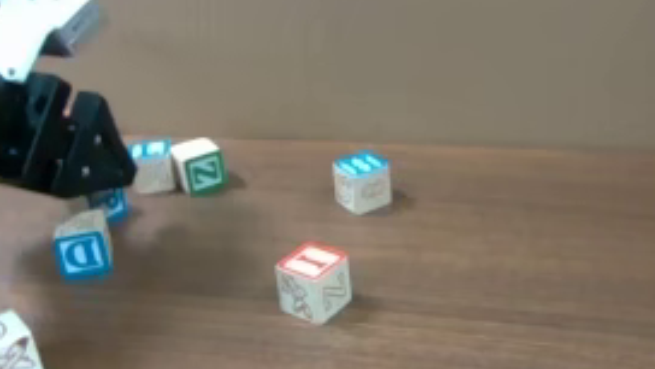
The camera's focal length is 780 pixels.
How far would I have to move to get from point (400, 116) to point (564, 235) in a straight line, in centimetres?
19.5 cm.

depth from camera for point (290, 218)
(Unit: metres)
0.542 m.

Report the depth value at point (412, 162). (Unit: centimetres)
60.4 cm.

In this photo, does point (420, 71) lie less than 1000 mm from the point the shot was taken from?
Yes.

